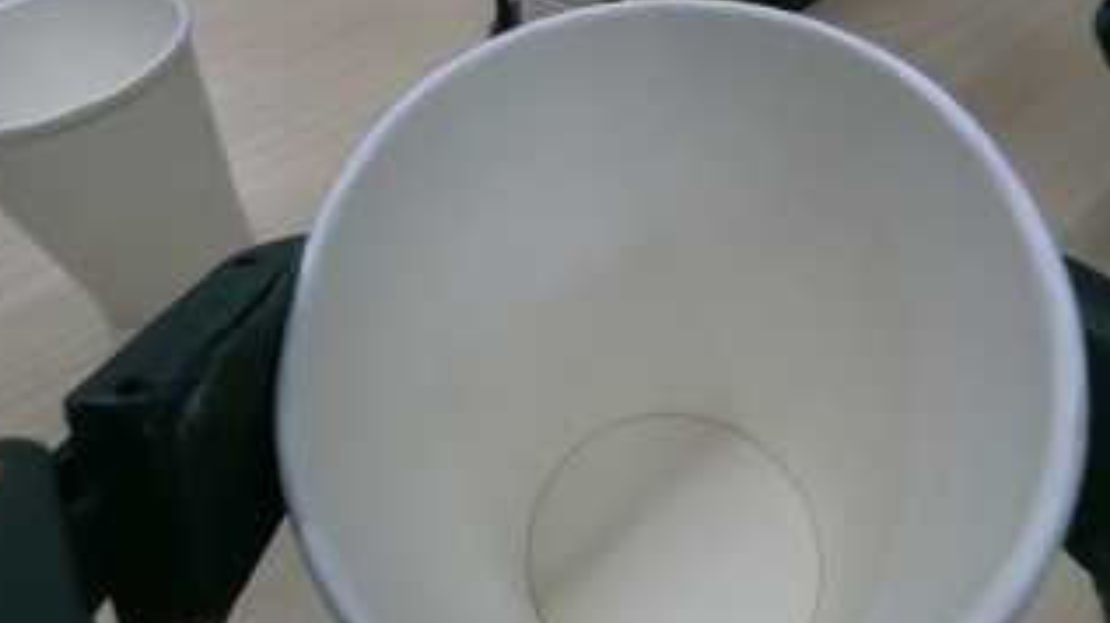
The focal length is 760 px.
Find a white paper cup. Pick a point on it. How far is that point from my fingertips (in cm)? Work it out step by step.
Where the fingertips would meet: pixel (642, 268), depth ~ 11.4 cm
White paper cup: pixel (99, 124), depth ~ 19.1 cm
Ahead = object depth - fingertip depth = 19.1 - 11.4 = 7.7 cm
Right of the fingertips ~ -13.1 cm
Down from the fingertips ~ -3.1 cm
Total distance = sqrt(ahead**2 + right**2 + down**2) = sqrt(7.7**2 + (-13.1)**2 + (-3.1)**2) = 15.5 cm
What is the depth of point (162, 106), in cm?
20.4
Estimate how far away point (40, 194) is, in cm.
19.9
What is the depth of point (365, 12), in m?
0.40
